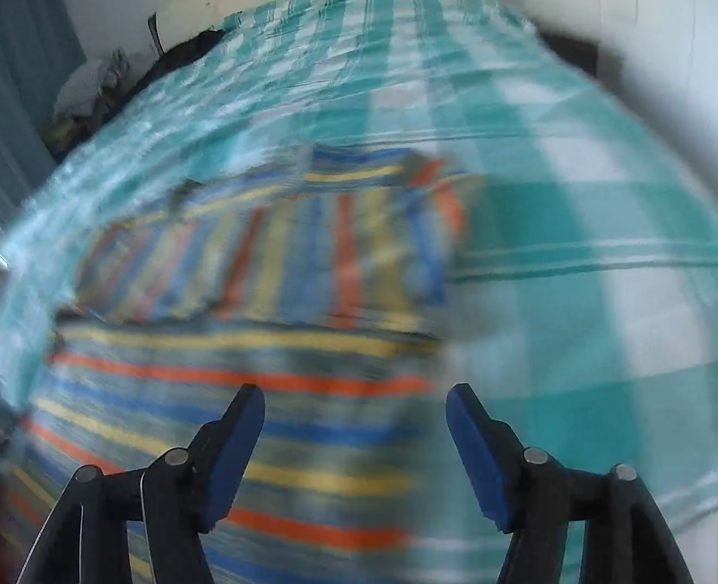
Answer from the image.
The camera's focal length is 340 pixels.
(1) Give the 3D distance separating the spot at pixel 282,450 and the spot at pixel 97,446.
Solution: 14.8 centimetres
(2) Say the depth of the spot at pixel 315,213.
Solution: 25.2 centimetres
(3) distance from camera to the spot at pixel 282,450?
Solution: 14.8 centimetres
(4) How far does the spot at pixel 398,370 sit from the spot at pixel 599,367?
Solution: 11.1 centimetres
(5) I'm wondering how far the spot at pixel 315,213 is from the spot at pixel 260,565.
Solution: 23.4 centimetres
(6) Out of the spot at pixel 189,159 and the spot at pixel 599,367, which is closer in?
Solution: the spot at pixel 599,367
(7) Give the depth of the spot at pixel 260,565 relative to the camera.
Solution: 11.2 centimetres
